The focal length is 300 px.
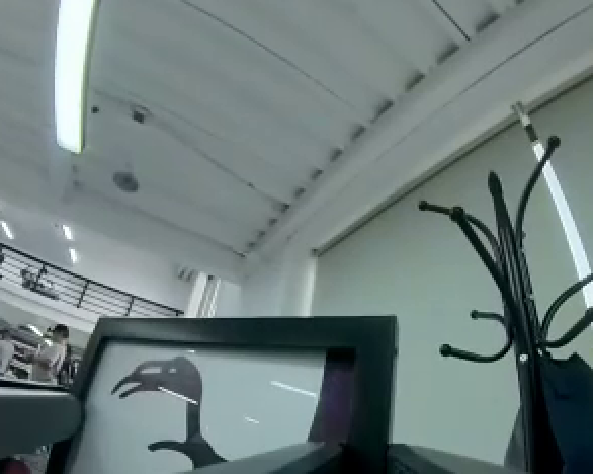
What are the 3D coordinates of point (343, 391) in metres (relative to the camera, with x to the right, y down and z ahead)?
(0.017, 0.062, 0.111)

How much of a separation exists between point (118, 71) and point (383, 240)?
6.174 feet

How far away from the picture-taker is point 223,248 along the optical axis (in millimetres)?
3244

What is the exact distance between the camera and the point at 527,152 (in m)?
1.031

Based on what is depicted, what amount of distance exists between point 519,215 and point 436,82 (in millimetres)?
1193

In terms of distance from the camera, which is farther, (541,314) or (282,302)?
(282,302)

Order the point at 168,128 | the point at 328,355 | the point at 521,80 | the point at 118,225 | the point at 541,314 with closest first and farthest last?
the point at 328,355 < the point at 541,314 < the point at 521,80 < the point at 168,128 < the point at 118,225

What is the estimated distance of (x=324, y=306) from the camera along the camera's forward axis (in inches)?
77.08

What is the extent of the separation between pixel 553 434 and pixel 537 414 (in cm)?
5.5

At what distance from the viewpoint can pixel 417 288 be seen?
4.190ft

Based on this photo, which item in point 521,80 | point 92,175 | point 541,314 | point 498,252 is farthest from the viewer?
point 92,175

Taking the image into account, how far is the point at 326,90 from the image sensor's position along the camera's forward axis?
1661mm

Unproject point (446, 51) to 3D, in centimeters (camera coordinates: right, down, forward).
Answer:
(68.6, -95.3, 131.9)

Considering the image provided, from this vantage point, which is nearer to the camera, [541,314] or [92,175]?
[541,314]

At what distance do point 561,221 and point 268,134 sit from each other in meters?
1.698

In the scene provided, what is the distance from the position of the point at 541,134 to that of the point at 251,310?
2420mm

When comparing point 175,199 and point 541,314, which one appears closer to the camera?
point 541,314

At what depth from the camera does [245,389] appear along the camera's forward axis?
130 mm

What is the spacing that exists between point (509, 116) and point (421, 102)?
1.418 ft

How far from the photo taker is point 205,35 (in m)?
1.511

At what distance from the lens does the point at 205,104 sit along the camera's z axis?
1861mm

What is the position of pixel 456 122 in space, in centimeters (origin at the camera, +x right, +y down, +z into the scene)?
(74.0, -58.2, 132.9)

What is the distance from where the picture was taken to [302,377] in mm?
122
